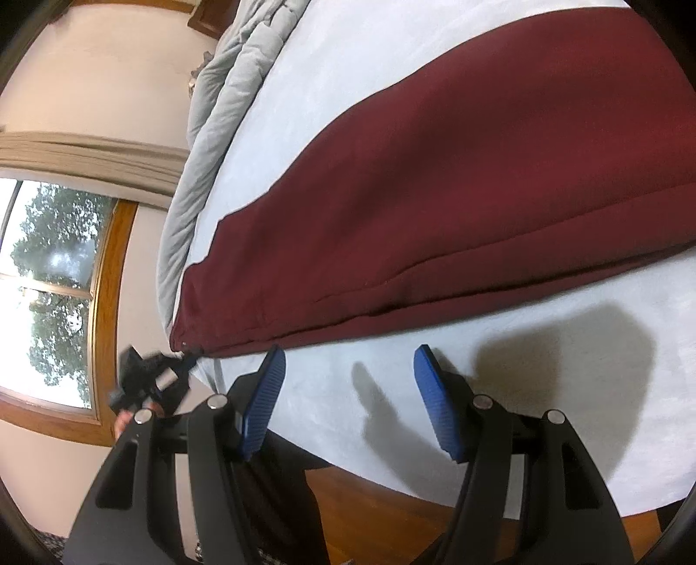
(1) At what distance from the camera does point (128, 247) appear? Round it.
Solution: Approx. 114 centimetres
(2) how about point (366, 300), is it farther than 7 centimetres from the camera
(Y/N)
Solution: Y
(3) Looking at this photo, what's the depth of point (168, 119)? Round it.
Solution: Approx. 128 centimetres
(4) What distance is point (236, 354) from the camera at? Round it.
Solution: Approx. 34 centimetres
(5) Range to point (449, 257)? Round it.
Solution: Approx. 12 centimetres
